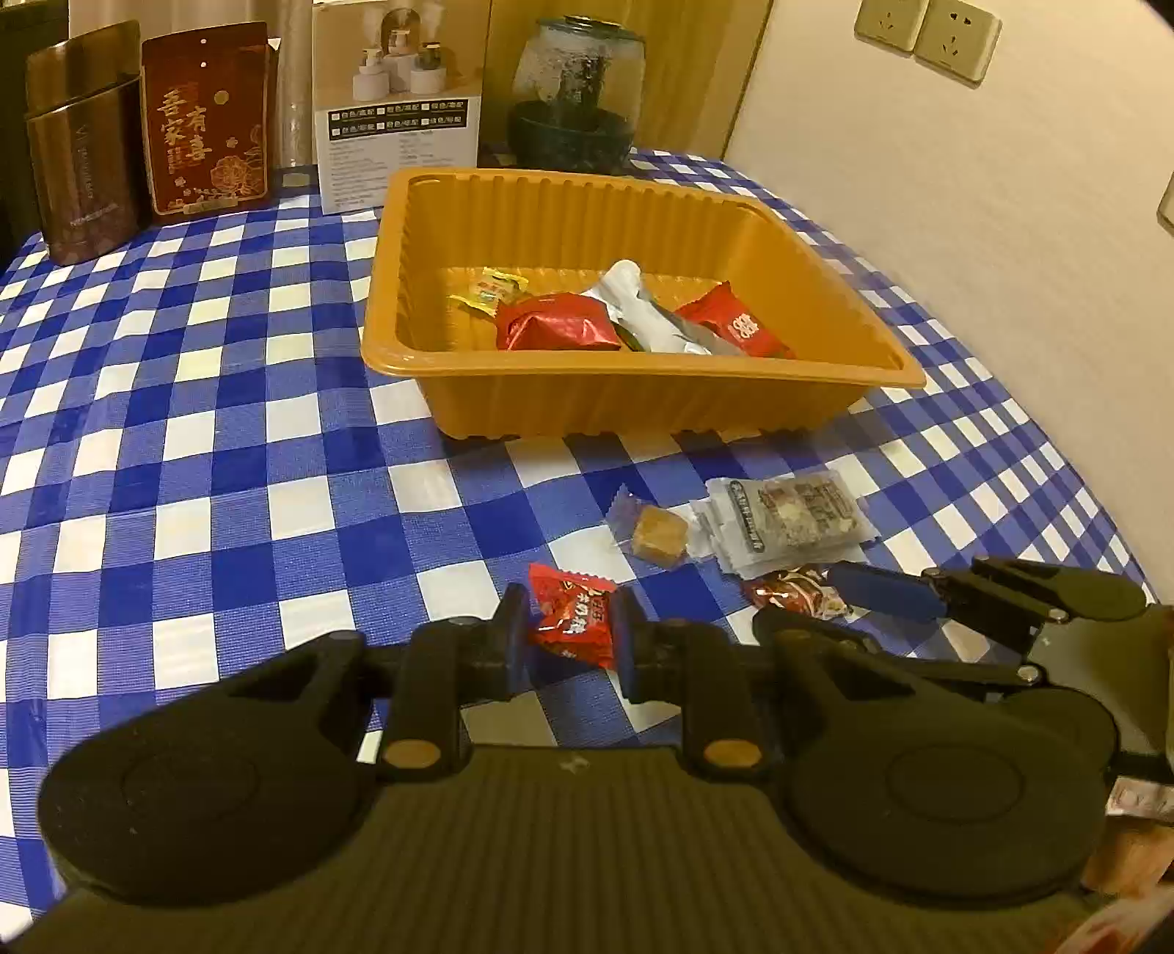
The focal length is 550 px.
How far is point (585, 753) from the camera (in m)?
0.061
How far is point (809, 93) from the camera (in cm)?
50.6
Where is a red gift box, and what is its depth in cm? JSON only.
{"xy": [206, 122], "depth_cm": 29.4}
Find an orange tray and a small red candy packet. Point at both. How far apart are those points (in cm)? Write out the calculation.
Orange tray: at (632, 397), depth ≈ 23.6 cm
Small red candy packet: at (573, 613), depth ≈ 15.7 cm
Gap across the image ≈ 7.7 cm
Depth gap = 23.6 - 15.7 = 7.9 cm
Straight-line distance = √(gap across the image² + depth gap²) = √(7.7² + 7.9²) = 11.0 cm
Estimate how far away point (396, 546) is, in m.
0.208
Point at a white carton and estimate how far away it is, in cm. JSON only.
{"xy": [400, 111], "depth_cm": 34.4}
